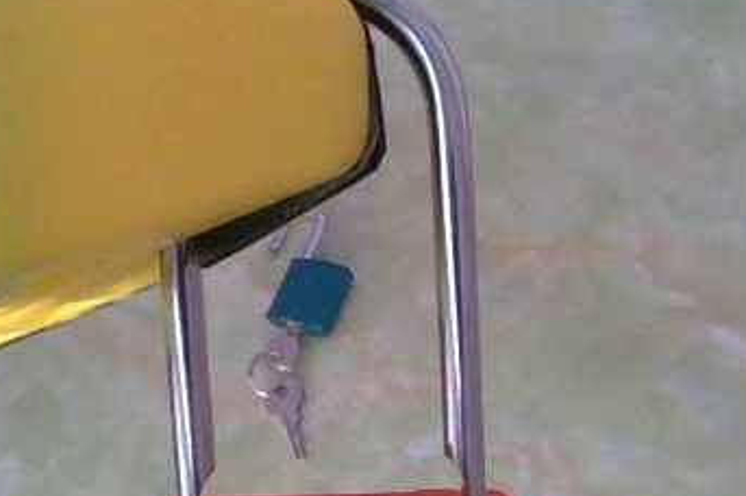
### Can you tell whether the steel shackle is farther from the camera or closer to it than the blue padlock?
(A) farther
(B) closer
(B)

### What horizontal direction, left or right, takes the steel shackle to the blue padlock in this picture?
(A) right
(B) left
(B)

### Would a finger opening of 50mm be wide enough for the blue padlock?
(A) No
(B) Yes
(B)

